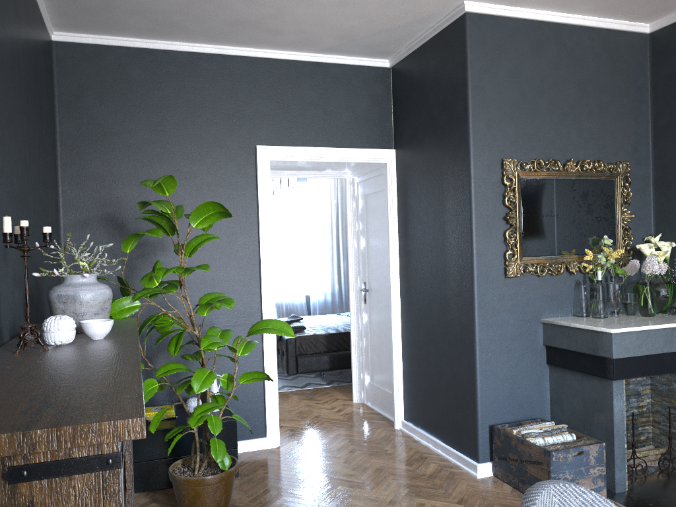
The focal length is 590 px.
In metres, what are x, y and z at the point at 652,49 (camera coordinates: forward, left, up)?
(4.16, -2.24, 1.51)

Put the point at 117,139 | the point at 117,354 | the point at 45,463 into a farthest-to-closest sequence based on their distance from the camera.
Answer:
the point at 117,139 > the point at 117,354 > the point at 45,463

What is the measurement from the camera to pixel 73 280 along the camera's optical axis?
2336 mm

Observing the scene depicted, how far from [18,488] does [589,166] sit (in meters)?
3.85

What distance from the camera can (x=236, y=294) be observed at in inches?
172

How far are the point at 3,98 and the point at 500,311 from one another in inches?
116

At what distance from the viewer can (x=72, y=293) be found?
228 cm

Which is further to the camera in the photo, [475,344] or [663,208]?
[663,208]

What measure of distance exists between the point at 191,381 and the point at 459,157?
218 cm

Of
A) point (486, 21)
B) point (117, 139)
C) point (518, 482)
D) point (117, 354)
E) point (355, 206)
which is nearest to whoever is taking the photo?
point (117, 354)

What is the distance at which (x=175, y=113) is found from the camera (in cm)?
421

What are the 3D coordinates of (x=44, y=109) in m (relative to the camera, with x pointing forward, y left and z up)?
(3.48, 1.74, 0.91)

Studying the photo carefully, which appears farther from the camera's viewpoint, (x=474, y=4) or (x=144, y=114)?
(x=144, y=114)

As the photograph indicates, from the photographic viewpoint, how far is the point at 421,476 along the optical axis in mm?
3756

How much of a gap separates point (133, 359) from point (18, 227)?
2.19 ft

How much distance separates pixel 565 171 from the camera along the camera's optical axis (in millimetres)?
3913

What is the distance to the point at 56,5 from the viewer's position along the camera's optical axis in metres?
3.52

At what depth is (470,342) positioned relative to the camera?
3.79 meters

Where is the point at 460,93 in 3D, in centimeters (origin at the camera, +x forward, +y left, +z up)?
(379, -79, 110)

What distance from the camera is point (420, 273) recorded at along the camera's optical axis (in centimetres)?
440

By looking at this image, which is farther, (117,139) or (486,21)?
(117,139)

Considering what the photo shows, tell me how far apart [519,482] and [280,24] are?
328 centimetres

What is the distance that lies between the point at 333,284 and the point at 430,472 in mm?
5688
